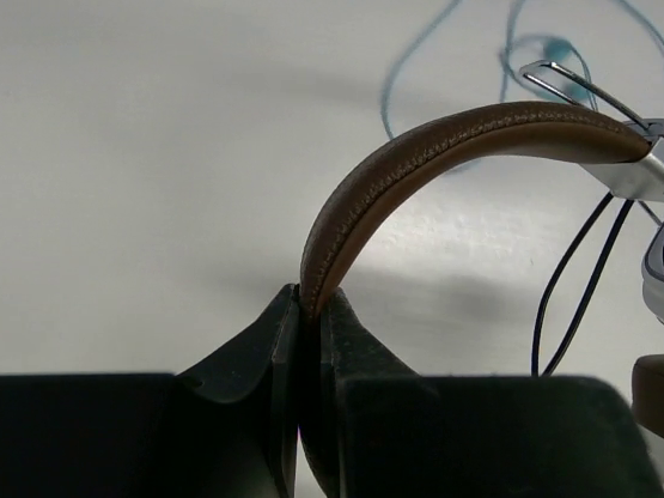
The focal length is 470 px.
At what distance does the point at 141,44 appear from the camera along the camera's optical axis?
0.300 m

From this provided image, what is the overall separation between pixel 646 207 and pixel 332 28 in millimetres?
247

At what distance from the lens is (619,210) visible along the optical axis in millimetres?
319

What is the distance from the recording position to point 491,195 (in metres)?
0.311

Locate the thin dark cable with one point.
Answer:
[588, 290]

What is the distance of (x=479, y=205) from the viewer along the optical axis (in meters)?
0.309

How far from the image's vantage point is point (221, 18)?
12.14 inches

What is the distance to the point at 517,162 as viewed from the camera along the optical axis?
0.316m

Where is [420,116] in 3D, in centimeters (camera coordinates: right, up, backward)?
(6.0, 8.9, -31.4)

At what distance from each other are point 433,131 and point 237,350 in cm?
7.4

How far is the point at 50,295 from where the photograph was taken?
0.272 meters

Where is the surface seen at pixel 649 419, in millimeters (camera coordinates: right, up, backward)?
(116, -62, -171)

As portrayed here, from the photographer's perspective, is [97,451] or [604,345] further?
[604,345]

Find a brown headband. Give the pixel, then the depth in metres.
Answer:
[448, 147], 0.119 metres

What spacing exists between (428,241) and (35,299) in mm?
240

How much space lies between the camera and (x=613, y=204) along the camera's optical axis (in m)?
0.320

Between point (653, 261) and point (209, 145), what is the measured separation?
0.243m

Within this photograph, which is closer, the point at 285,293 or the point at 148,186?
the point at 285,293

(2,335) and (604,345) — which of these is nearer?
(2,335)
